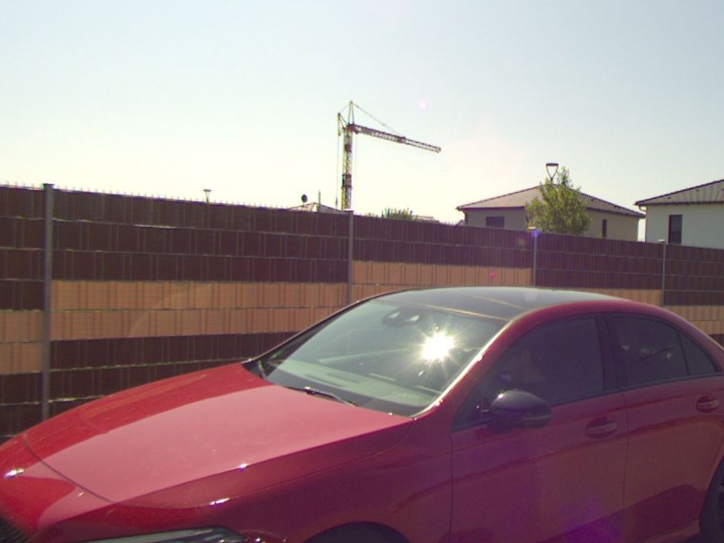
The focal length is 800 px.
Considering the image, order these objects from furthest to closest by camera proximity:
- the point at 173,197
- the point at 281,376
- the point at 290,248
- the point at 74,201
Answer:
the point at 290,248
the point at 173,197
the point at 74,201
the point at 281,376

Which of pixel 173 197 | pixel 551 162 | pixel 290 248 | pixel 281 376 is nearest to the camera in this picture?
pixel 281 376

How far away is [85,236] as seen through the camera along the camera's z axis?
19.5 ft

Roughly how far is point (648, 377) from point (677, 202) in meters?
52.3

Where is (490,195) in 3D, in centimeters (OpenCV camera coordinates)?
(1062, -595, 6470)

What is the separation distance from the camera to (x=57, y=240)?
19.2 feet

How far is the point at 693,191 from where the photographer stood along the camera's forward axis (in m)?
52.5

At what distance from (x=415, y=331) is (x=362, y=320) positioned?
17.2 inches

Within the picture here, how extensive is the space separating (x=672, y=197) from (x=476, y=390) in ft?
172

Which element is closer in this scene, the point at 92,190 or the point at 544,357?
the point at 544,357

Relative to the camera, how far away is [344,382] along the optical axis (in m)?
4.58

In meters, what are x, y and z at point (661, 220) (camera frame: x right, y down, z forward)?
(20.75, -3.41, 53.44)

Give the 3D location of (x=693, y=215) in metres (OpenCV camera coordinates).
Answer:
(22.33, -3.66, 51.76)

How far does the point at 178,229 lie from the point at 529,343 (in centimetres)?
331

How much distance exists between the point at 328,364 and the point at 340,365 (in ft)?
0.37

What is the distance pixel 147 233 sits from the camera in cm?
623

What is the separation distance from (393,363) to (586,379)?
1.26 meters

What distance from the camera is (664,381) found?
394cm

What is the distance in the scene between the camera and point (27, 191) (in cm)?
571

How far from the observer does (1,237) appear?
562 cm

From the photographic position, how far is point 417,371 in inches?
195

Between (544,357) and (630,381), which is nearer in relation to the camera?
(544,357)

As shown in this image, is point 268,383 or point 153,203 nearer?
point 268,383
